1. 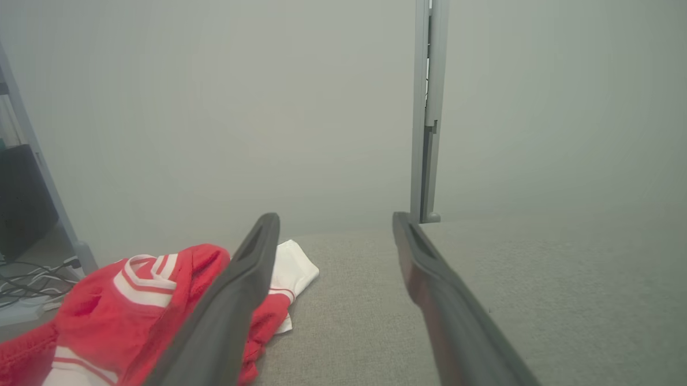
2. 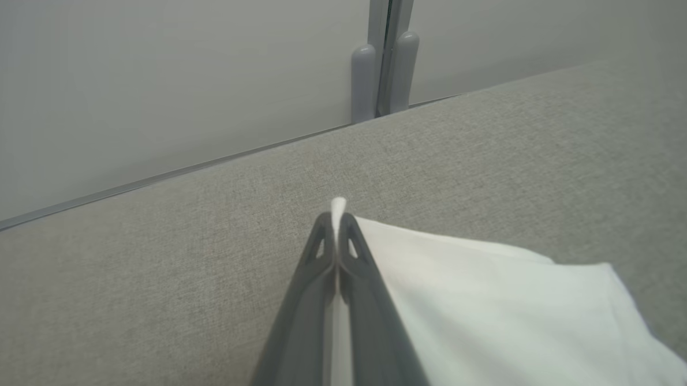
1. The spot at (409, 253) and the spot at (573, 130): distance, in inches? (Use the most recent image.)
5.7 inches
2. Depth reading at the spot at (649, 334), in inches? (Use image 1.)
9.2 inches
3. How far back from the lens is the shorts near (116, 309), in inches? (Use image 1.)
7.1 inches
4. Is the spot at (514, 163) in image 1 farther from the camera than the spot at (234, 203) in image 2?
yes
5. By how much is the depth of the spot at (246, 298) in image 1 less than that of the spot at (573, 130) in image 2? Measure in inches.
4.2 inches
